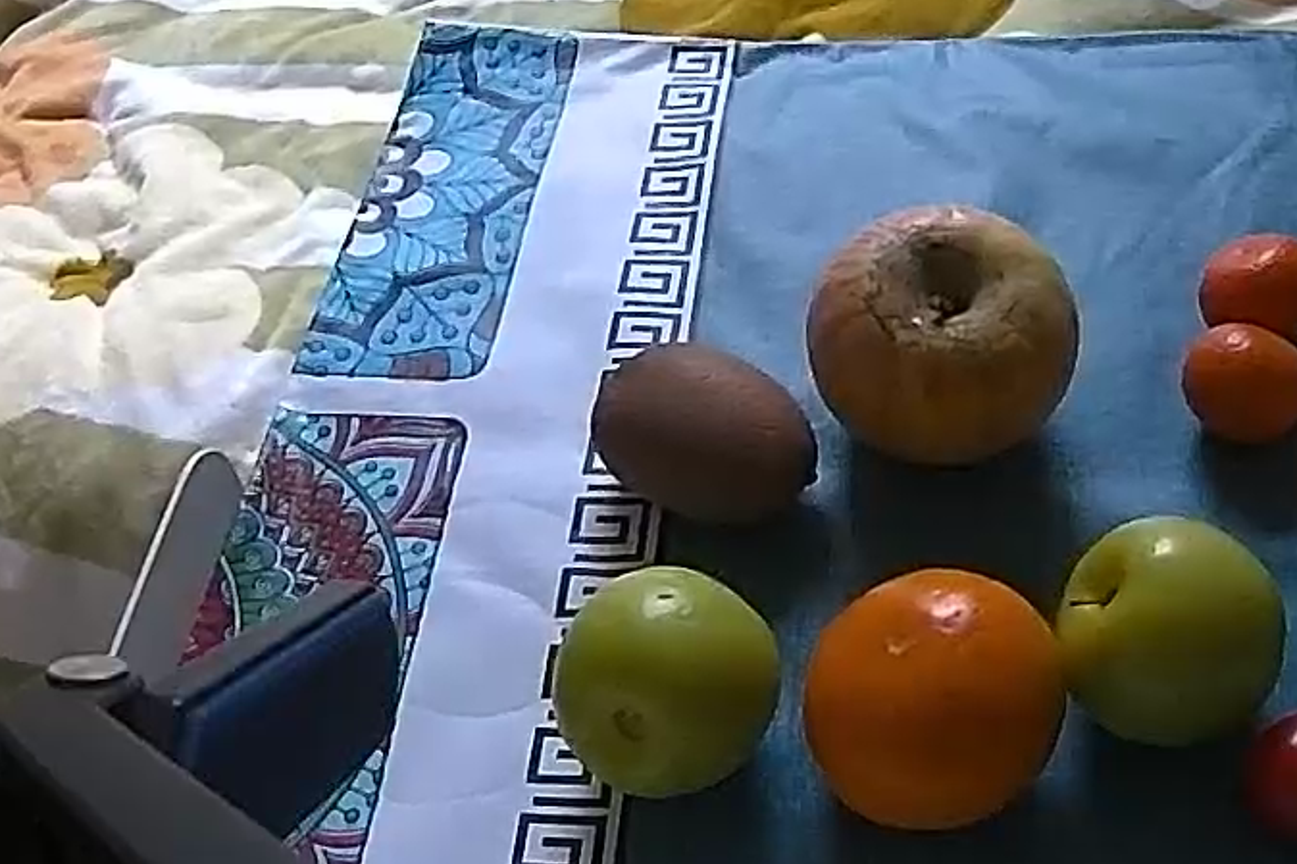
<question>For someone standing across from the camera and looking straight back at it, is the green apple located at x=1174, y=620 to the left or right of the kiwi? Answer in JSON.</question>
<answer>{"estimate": "left"}</answer>
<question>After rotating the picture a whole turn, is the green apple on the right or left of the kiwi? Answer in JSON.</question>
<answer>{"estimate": "right"}</answer>
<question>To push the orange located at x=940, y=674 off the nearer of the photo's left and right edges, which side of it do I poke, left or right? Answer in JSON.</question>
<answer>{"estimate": "left"}</answer>
